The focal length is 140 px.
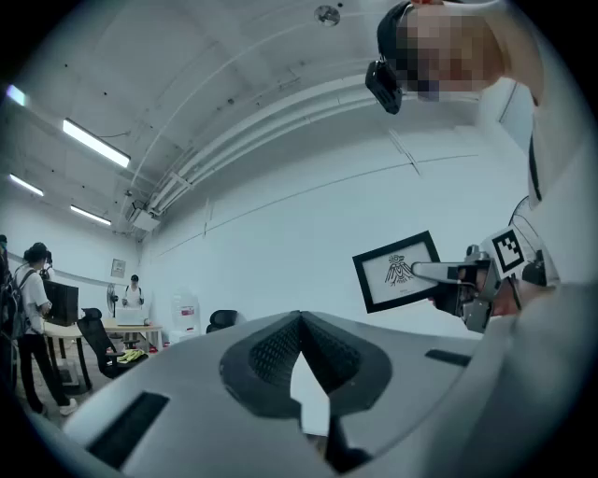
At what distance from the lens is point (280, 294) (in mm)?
1107

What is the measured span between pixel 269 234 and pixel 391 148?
1.442m

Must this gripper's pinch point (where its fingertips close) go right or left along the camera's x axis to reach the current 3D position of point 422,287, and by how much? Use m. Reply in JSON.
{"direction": "right", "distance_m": 0.211}

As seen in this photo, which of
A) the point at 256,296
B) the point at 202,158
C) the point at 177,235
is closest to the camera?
the point at 256,296

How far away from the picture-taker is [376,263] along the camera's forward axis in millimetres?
253

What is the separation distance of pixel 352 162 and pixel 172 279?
323.3 centimetres

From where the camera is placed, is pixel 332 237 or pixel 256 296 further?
pixel 256 296

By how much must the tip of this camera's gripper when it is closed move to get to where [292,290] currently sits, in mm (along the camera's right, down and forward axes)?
(-59, 353, 966)

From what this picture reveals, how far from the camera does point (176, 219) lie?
8.413 ft

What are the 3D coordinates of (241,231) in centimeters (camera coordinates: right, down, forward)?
(-64.2, -8.3, 149.9)

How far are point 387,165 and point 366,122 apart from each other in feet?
2.437

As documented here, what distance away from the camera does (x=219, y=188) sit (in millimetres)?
2035

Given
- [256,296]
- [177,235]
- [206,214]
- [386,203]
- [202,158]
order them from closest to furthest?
1. [386,203]
2. [256,296]
3. [202,158]
4. [206,214]
5. [177,235]

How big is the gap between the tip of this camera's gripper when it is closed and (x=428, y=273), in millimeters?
232

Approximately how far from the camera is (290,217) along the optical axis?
1281 mm

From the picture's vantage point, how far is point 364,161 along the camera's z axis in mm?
1141

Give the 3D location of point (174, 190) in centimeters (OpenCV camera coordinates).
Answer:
(-204.4, -79.6, 179.5)

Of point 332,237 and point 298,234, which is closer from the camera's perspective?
point 332,237

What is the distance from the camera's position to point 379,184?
1025mm

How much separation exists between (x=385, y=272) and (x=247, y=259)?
4.312 ft

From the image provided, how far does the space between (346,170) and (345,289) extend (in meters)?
1.033

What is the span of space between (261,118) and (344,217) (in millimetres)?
1222

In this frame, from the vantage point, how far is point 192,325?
134.9 centimetres

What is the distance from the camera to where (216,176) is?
222.0 cm

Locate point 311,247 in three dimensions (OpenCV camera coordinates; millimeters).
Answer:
(96, 67, 1112)

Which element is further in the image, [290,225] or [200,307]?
[200,307]

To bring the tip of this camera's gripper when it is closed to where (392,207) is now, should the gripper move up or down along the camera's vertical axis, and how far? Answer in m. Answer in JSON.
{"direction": "up", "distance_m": 0.292}
